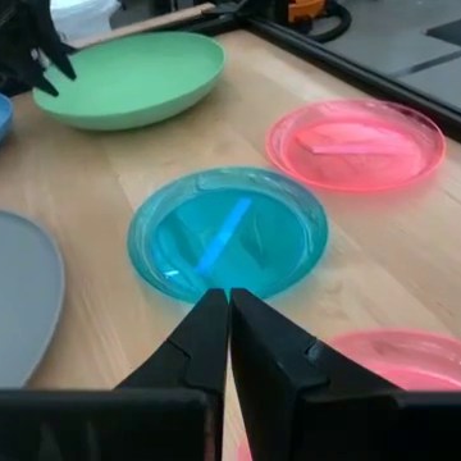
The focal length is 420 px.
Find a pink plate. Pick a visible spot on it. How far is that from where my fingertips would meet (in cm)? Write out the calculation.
Where the fingertips would meet: pixel (224, 304), depth ≈ 10.9 cm
Pink plate: pixel (352, 145), depth ≈ 40.5 cm
Ahead = object depth − fingertip depth = 40.5 − 10.9 = 29.6 cm
Right of the fingertips ≈ 15.4 cm
Down from the fingertips ≈ -10.5 cm
Straight-line distance = √(ahead² + right² + down²) = √(29.6² + 15.4² + (-10.5)²) = 35.0 cm
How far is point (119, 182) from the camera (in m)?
0.417
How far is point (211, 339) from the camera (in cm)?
7.5
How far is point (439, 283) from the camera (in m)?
0.276
